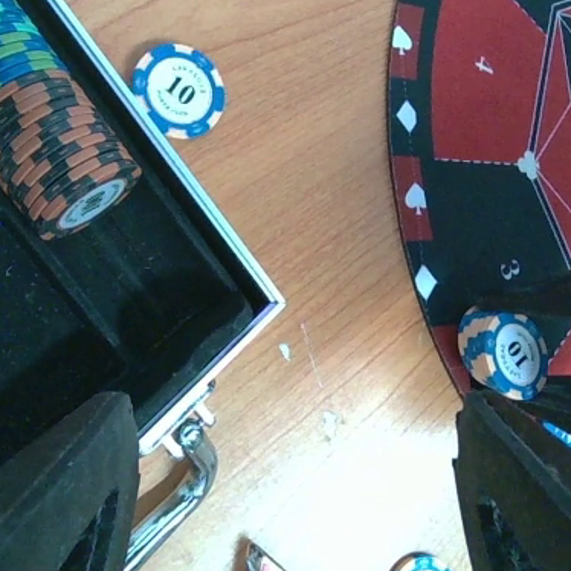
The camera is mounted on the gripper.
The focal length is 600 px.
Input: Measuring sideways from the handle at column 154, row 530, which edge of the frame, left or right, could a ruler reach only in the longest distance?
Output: right
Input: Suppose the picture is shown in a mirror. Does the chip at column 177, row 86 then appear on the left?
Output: no
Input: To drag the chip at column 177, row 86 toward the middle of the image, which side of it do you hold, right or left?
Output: right
